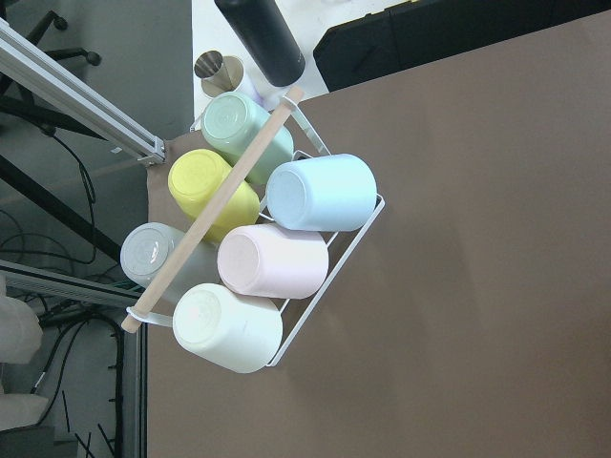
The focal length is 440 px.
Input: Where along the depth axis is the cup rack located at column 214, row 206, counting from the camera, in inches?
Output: 14.6 inches.
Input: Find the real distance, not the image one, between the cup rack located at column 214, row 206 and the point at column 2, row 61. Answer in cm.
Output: 25.6 centimeters.
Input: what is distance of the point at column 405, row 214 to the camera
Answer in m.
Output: 0.495 meters.
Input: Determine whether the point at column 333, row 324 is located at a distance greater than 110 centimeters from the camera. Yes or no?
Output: No.
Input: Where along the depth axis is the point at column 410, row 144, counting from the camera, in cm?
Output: 51.7 centimeters.
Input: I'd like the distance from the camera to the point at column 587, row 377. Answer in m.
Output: 0.397 meters.
